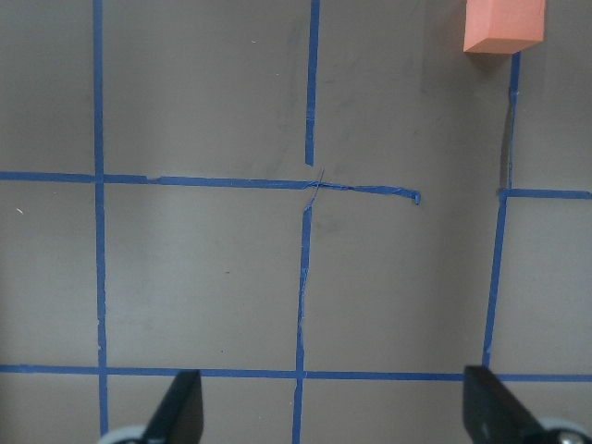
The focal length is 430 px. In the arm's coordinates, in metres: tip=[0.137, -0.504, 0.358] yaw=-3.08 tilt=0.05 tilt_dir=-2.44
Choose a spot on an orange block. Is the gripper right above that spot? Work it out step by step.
Orange block: at (502, 27)
Where the gripper would land: (297, 249)
Error right in the picture ≈ 0.213 m
Error up in the picture ≈ 0.233 m
Picture right, in the arm's axes = (cos(yaw), sin(yaw)) = (cos(-3.08), sin(-3.08)) = (-0.998, -0.062)
Picture up, in the arm's axes = (-sin(yaw), cos(yaw)) = (0.062, -0.998)
Move = error right * picture right + error up * picture up = 0.213 * (-0.998, -0.062) + 0.233 * (0.062, -0.998) = (-0.198, -0.246) m
New position = tip + move = (0.137, -0.504) + (-0.198, -0.246) = (-0.061, -0.750) m
Length of the move = sqrt((-0.198)^2 + (-0.246)^2) = 0.316 m
Lined up (within 0.02 m)? 0.316 >= 0.02, so no
